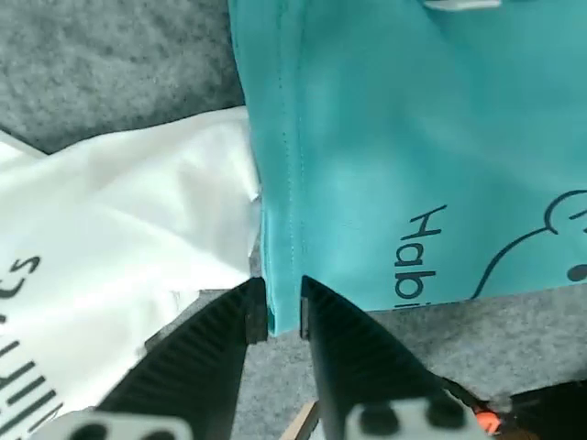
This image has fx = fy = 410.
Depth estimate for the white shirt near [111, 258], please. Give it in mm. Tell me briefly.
Roughly 127 mm.
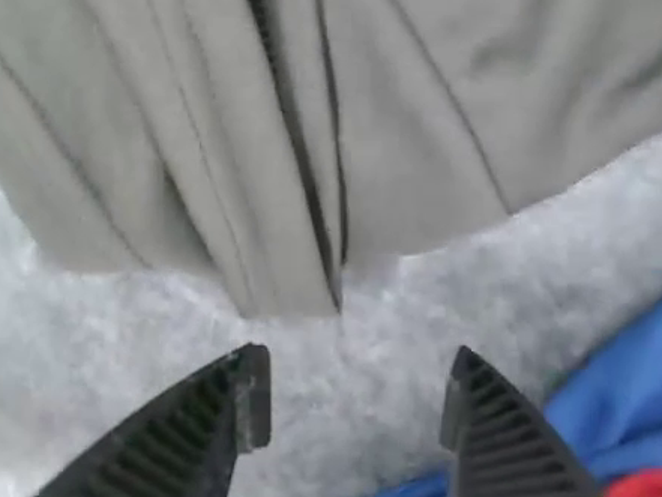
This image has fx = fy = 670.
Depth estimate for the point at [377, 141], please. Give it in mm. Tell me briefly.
Roughly 169 mm.
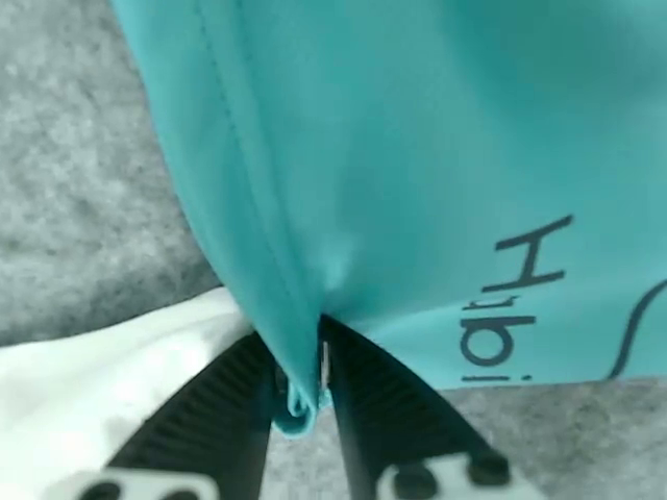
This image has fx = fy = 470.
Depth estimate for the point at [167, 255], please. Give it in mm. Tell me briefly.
Roughly 105 mm.
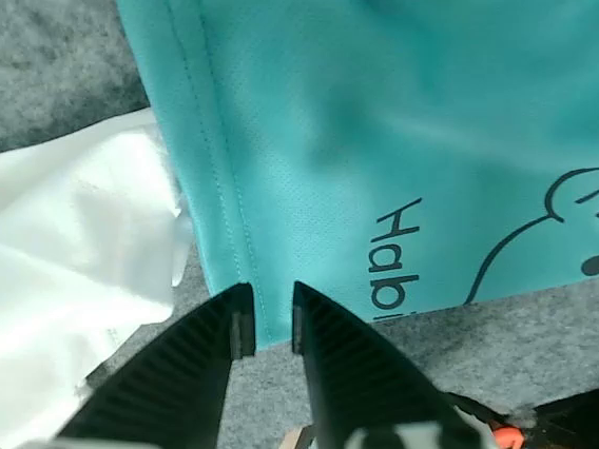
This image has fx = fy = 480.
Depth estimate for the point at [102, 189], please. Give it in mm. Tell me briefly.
Roughly 129 mm.
